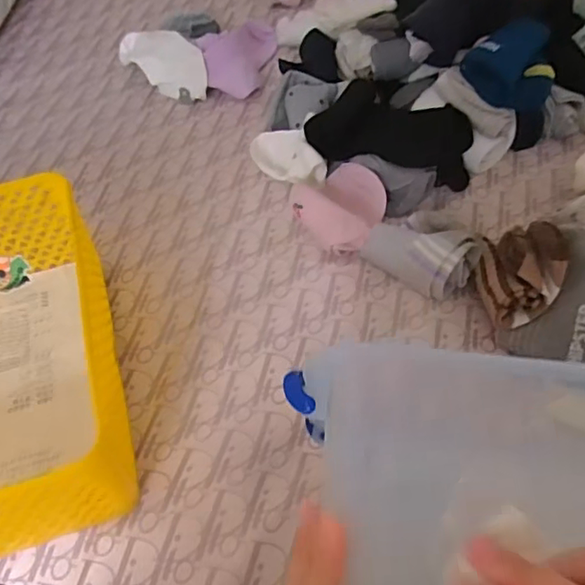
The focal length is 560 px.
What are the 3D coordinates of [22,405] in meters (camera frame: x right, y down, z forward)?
(-0.228, 0.095, 0.474)

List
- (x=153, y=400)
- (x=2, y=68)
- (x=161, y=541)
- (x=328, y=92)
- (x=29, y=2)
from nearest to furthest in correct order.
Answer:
1. (x=161, y=541)
2. (x=153, y=400)
3. (x=328, y=92)
4. (x=2, y=68)
5. (x=29, y=2)

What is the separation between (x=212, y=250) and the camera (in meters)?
0.558

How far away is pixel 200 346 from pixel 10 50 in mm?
539

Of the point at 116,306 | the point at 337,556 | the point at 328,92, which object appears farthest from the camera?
the point at 328,92

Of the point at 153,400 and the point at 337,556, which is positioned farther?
the point at 153,400

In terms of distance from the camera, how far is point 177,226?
0.580 metres

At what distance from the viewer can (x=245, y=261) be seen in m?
0.549

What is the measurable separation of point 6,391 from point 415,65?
503mm

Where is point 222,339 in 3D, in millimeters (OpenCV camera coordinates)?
(-63, 42, 505)

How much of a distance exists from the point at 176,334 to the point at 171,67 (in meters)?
0.346

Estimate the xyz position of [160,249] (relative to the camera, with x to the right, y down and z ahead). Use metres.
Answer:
(-0.133, -0.043, 0.566)

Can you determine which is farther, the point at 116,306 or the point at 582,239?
the point at 116,306

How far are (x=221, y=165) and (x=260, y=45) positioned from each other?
0.199 m

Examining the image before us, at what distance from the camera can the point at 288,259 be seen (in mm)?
547

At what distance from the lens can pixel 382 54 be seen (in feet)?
1.962

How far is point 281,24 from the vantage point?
711 mm

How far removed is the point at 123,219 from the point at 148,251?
2.13 inches

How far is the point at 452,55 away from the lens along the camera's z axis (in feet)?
1.847

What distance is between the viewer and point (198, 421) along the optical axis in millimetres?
464

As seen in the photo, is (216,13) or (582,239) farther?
(216,13)

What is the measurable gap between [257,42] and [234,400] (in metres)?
0.476

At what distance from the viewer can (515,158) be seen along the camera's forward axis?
0.601 meters
